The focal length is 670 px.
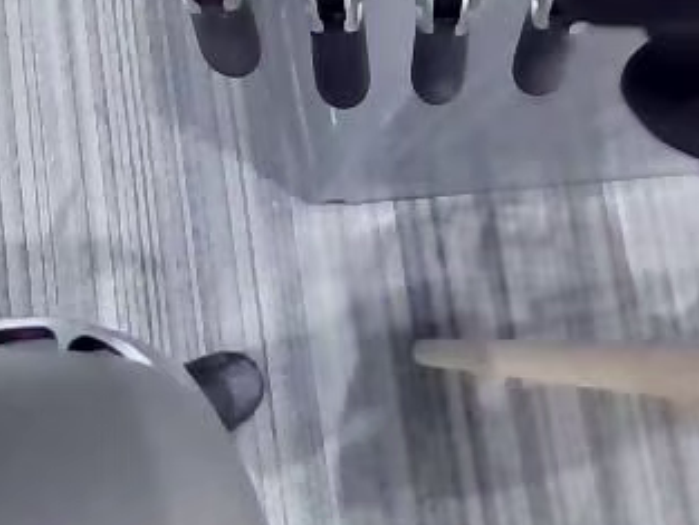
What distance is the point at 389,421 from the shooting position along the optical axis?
0.635 m

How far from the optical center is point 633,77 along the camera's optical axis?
72 millimetres

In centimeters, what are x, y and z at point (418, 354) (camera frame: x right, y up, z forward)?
(6.5, -8.4, 63.6)

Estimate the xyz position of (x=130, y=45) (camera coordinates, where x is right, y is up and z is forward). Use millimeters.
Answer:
(-191, 193, 624)

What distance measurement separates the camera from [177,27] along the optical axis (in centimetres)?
62.9

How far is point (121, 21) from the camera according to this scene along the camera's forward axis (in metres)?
0.626

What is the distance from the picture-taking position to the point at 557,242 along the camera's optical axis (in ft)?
2.185

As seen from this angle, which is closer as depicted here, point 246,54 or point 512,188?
point 246,54

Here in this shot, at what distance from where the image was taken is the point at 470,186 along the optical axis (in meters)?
0.667

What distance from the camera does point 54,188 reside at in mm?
607

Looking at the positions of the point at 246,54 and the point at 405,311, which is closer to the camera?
the point at 246,54

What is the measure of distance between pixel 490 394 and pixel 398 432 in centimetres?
9.2

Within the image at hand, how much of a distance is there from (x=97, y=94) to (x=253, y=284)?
0.691 ft

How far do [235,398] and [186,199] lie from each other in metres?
0.185

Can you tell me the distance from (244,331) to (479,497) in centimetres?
26.1

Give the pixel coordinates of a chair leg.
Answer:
(588,365)

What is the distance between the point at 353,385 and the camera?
0.632 meters

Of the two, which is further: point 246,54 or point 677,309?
point 677,309
